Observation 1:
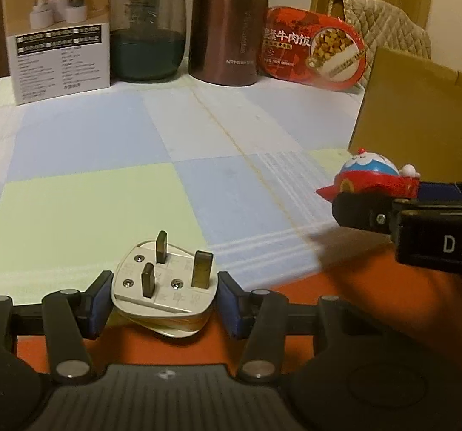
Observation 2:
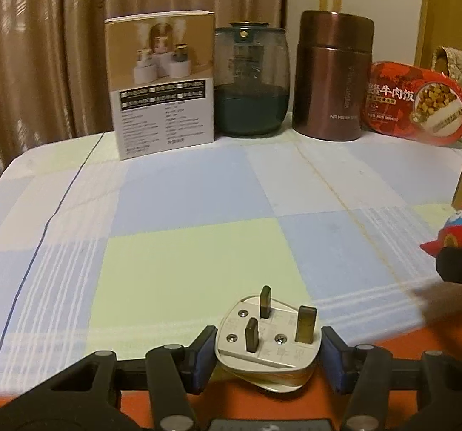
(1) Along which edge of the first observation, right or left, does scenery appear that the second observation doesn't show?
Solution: Right
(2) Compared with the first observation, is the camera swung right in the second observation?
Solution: No
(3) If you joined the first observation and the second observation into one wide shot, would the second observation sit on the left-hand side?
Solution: Yes
